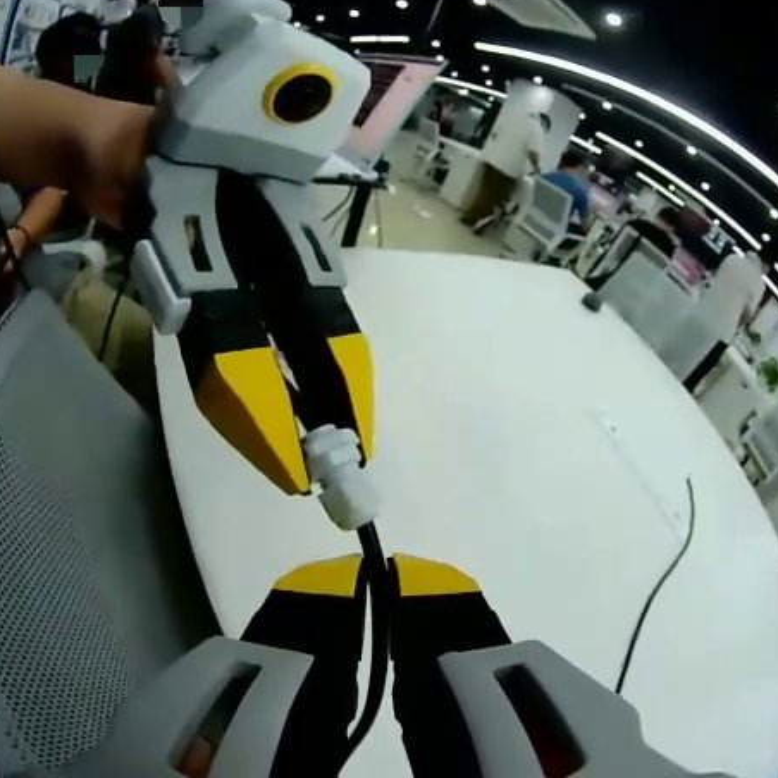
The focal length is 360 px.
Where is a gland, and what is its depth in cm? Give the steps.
Pixel: (336, 474)
Opposite edges: (321, 426), (360, 528)
Span in pixels = √((360 - 321)² + (528 - 426)²) = 109 px
Real span ≈ 3.5 cm
Distance from the camera = focal length · real span / span in pixels = 360 · 3.5 / 109 = 11.6 cm
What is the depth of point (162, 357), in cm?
35.6
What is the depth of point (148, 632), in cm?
17.0
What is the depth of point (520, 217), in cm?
277.2
